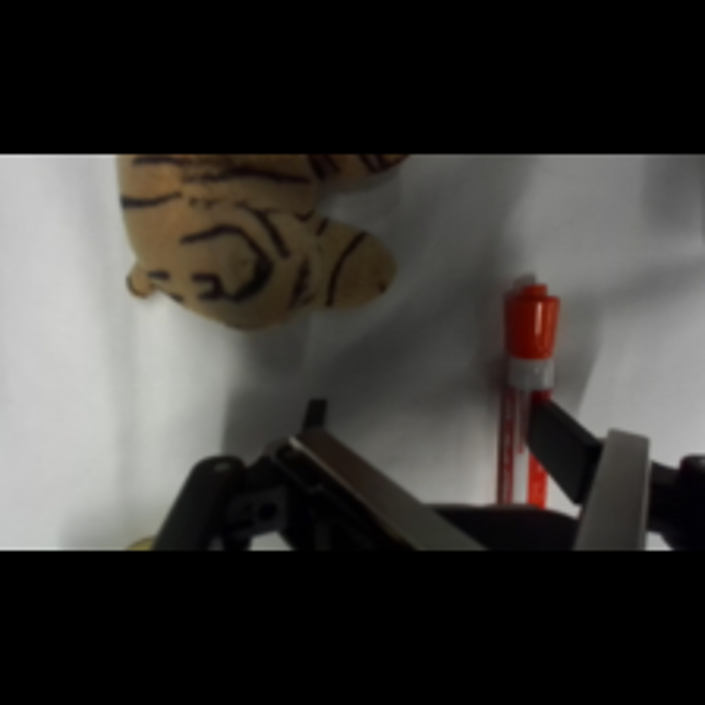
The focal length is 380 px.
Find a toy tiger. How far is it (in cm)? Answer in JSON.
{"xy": [253, 237], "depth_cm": 7.9}
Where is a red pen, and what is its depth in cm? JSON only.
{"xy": [524, 385], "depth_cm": 15.9}
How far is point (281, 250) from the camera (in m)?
0.079
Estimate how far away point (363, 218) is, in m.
0.149
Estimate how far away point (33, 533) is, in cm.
17.1
